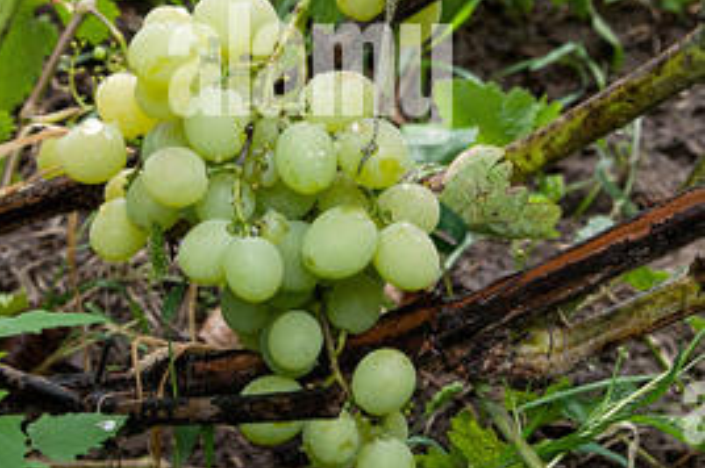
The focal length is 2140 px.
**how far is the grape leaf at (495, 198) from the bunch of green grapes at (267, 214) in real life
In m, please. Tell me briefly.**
Around 0.097m.

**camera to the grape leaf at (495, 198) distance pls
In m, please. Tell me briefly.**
Estimated at 0.792m.

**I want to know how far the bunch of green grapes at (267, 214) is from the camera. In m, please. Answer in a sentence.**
The depth is 0.743m.

